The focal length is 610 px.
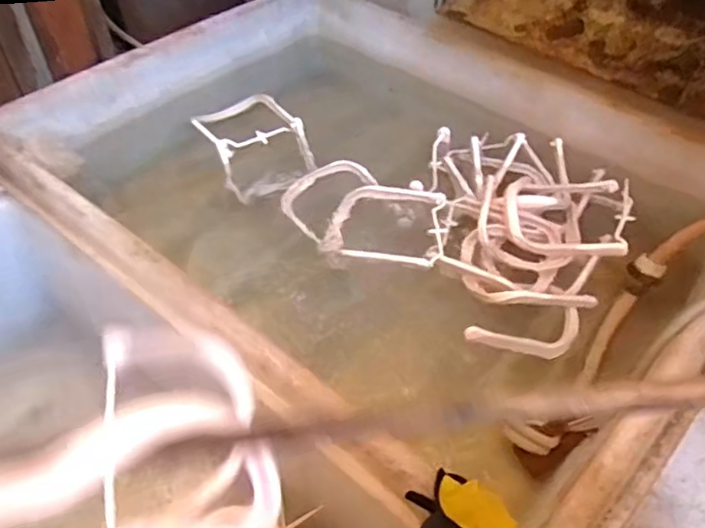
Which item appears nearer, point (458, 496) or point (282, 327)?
point (458, 496)

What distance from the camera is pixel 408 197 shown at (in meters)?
1.037

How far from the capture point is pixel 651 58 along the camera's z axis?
3.555ft

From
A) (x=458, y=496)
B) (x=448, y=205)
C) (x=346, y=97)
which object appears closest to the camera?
(x=458, y=496)

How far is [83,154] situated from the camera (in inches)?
45.28

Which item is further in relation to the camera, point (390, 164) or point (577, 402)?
point (390, 164)

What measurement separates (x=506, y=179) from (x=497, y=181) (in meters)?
0.017

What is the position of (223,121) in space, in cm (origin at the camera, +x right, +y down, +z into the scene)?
(-25.1, -27.9, 122.6)

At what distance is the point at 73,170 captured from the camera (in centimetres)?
105.9

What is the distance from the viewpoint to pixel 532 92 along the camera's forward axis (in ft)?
3.805

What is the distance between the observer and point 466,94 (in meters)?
1.278

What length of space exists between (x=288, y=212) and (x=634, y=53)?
2.281ft

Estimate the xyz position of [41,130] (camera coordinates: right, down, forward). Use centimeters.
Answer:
(-52.6, -22.5, 108.4)

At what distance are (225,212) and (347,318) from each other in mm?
369

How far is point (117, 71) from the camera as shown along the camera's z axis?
1.152 metres

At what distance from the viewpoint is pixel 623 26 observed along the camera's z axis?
1.122 metres

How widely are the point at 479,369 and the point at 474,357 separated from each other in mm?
17

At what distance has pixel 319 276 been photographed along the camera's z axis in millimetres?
906

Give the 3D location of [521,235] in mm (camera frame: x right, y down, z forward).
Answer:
(273, -46, 961)

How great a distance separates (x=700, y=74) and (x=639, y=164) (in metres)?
0.179

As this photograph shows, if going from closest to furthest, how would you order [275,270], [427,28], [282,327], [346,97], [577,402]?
[577,402]
[282,327]
[275,270]
[427,28]
[346,97]

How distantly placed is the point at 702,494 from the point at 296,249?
69.9cm

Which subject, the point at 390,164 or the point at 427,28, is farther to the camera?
the point at 427,28
